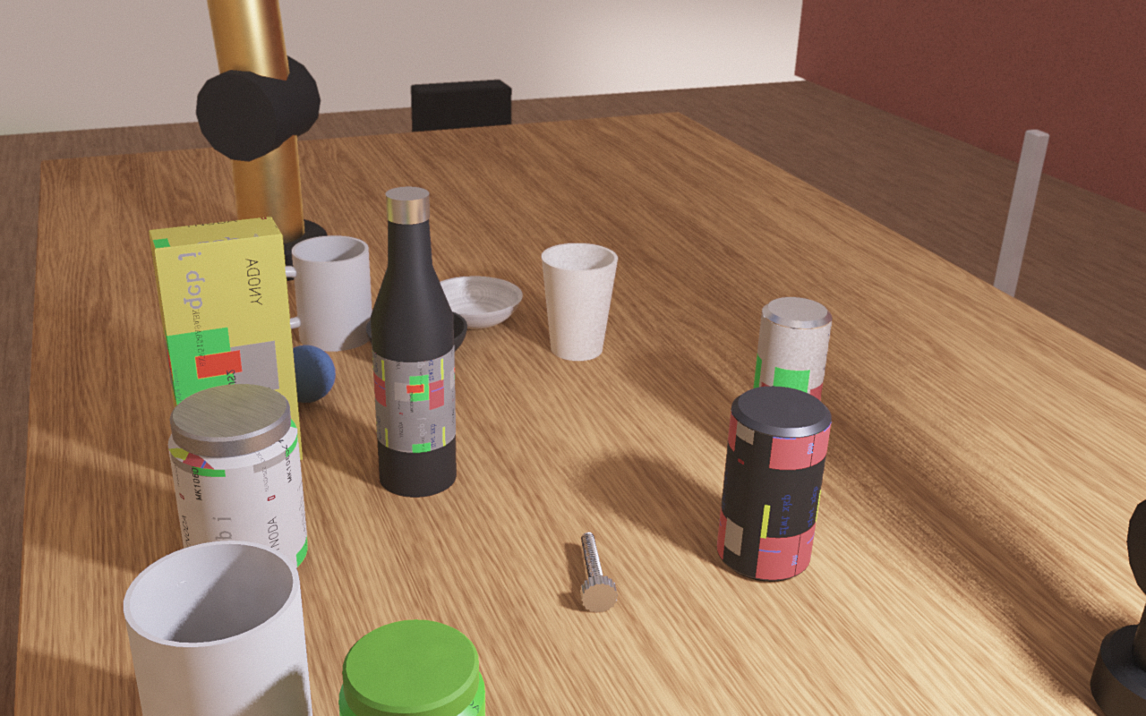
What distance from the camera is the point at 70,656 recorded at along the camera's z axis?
701mm

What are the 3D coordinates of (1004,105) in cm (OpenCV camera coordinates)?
(183.0, -107.1, 483.6)

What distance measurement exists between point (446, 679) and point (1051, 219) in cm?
412.2

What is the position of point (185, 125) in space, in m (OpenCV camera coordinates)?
(-1.685, -1.011, 4.970)

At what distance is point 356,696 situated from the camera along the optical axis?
0.53m

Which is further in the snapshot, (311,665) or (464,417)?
(464,417)

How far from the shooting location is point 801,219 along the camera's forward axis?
1458mm

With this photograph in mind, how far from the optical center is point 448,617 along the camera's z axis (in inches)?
29.30

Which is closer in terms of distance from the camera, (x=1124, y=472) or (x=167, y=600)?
(x=167, y=600)

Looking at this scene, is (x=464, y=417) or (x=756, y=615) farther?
(x=464, y=417)

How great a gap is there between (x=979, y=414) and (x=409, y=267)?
53.0 cm

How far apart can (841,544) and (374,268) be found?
2.140ft

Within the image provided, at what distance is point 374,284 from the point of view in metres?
1.23

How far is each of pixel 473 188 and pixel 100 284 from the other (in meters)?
0.51

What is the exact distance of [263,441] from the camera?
0.72m

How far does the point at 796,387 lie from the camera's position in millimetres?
873

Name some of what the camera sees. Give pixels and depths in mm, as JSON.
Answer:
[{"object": "ball", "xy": [312, 373], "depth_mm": 966}]

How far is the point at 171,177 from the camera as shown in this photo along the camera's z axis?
1537 millimetres
